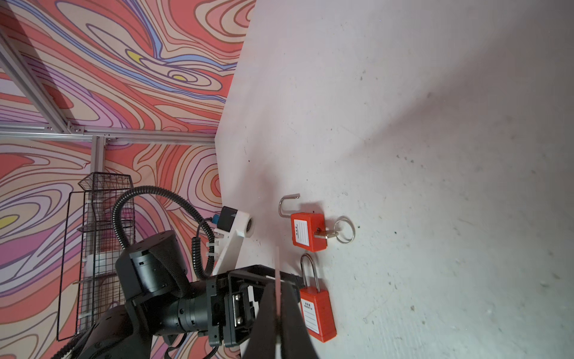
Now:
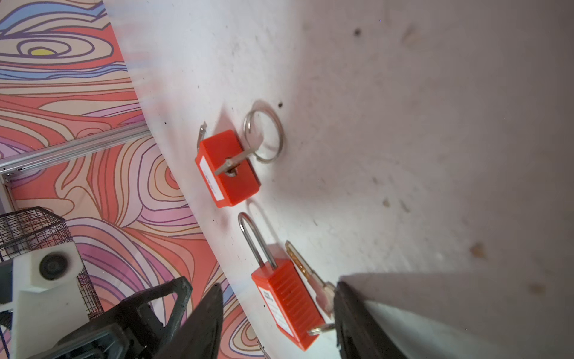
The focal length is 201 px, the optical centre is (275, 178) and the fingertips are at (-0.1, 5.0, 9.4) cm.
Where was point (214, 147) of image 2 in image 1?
[314, 220]
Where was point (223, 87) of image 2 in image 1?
[327, 195]
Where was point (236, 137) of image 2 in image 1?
[323, 219]
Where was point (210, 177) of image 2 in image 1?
[302, 231]
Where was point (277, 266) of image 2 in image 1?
[319, 292]
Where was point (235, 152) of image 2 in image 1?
[321, 226]
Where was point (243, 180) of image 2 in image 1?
[321, 242]
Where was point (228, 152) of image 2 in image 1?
[318, 225]
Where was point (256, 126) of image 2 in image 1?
[340, 224]
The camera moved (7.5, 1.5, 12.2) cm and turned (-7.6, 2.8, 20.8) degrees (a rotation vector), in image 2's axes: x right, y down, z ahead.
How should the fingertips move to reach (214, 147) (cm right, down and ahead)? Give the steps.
Match in image 1: (314, 220)
Lens distortion: small
With the camera's turn undone = (314, 220) rotated by (7.6, -2.8, -20.8) degrees = (311, 179)
Shift in x = 311 - 214 = 97 px
Pixels from centre = 311 - 275 = 36 px
Depth = (focal length · move right - pixels from centre · move ahead) / shift = (201 · 7.5 - 36 · 12.2) / 97 = (1507.5 - 439.2) / 97 = 1068.3 / 97 = 11.0 cm
Right of the camera = (x - centre x) · depth / focal length = (214 - 275) · 11.0 / 201 = -3.3 cm
Down from the camera = (y - centre y) · depth / focal length = (147 - 178) · 11.0 / 201 = -1.7 cm
From the fingertips = (right, down, depth) - fingertips = (-3.3, -1.7, 11.0) - (-0.1, 5.0, 9.4) = (-3.2, -6.7, 1.6) cm
Is that point where the fingertips would close? no
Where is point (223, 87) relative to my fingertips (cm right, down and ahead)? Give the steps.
Match in image 1: (327, 195)
Lens distortion: small
With the camera's turn undone = (327, 195) rotated by (7.6, -2.8, -20.8) degrees = (315, 151)
Shift in x = 315 - 223 = 92 px
Pixels from centre = 315 - 275 = 40 px
Depth = (focal length · move right - pixels from centre · move ahead) / shift = (201 · 7.5 - 40 · 12.2) / 92 = (1507.5 - 488) / 92 = 1019.5 / 92 = 11.1 cm
Right of the camera ≈ -2.9 cm
Down from the camera ≈ -4.7 cm
From the fingertips = (right, down, depth) - fingertips = (-2.9, -4.7, 11.1) - (-0.1, 5.0, 9.4) = (-2.8, -9.7, 1.7) cm
Is that point where the fingertips would close? no
